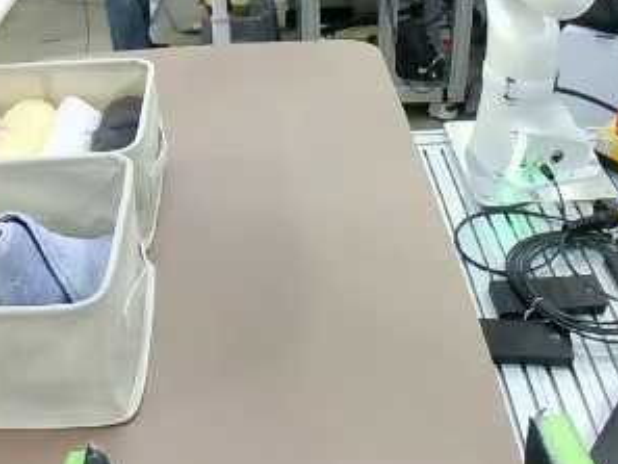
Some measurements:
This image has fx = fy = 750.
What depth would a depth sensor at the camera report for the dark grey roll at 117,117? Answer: 87.6 cm
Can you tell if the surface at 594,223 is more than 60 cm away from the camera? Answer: yes
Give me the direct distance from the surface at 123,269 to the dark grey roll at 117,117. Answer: 31.9 cm
